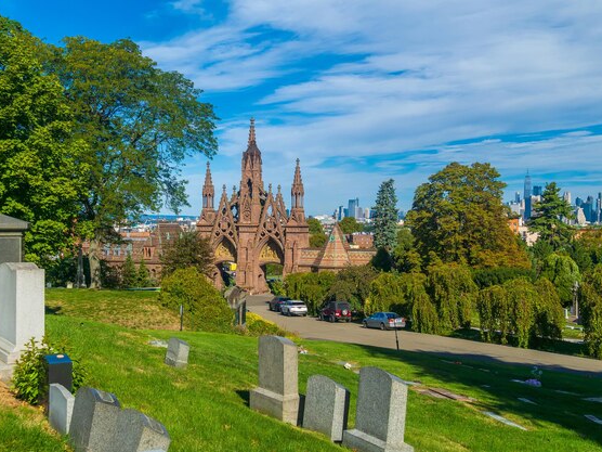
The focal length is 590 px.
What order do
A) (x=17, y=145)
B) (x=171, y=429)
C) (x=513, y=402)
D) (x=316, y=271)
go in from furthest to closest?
(x=316, y=271), (x=17, y=145), (x=513, y=402), (x=171, y=429)

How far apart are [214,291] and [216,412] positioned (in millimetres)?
18031

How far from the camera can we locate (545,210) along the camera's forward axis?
218ft

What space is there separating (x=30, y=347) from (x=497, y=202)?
41194 millimetres

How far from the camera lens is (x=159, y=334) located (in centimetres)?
1872

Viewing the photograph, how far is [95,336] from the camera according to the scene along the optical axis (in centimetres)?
1337

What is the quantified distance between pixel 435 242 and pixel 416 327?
46.9ft

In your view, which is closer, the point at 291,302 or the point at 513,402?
the point at 513,402

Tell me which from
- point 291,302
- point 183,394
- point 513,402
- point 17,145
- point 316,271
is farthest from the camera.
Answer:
point 316,271

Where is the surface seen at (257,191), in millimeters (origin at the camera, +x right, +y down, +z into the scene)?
(-4793, -3783, 64562)

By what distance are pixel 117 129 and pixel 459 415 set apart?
25.5 metres

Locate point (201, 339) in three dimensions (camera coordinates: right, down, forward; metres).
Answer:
(-3.16, 3.62, 18.81)

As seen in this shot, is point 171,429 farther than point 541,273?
No

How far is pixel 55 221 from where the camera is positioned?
72.2ft

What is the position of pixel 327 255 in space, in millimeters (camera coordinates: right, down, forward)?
(2478, 2736, 55386)

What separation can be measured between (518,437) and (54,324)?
10082 millimetres

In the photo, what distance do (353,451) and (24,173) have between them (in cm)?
1663

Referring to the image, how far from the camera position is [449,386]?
16045 millimetres

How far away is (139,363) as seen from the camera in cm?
1145

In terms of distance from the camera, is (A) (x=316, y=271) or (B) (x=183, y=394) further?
(A) (x=316, y=271)

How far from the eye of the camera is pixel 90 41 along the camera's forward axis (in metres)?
31.1

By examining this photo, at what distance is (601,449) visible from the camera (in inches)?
408

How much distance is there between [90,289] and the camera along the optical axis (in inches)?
1200
